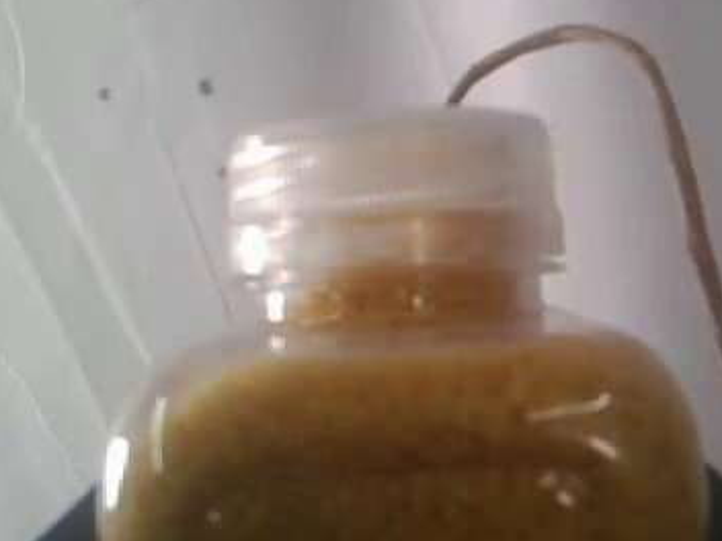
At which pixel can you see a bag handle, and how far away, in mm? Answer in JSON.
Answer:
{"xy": [696, 240], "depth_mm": 385}

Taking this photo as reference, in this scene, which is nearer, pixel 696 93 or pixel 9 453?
pixel 696 93

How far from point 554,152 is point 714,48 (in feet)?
0.24

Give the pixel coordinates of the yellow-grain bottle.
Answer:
[398,488]

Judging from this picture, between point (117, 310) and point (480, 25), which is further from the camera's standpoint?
point (117, 310)

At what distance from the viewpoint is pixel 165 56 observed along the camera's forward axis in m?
0.46

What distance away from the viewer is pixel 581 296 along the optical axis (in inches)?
16.47

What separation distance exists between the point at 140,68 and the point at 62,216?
10.1 centimetres

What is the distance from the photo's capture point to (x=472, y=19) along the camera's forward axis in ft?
1.29

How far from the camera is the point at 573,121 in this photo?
1.282 ft

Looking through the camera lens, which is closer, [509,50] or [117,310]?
[509,50]

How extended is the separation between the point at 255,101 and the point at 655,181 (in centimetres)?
17.9

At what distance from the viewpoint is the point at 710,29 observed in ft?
1.17

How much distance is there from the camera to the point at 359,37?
41.9 centimetres

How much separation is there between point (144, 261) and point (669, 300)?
261 millimetres

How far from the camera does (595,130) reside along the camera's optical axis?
0.39 metres

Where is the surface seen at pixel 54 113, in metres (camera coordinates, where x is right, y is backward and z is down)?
(-0.152, -0.504, -0.078)

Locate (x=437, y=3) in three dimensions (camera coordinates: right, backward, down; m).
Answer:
(0.031, -0.398, -0.106)

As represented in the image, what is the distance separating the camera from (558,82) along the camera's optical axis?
1.272 feet
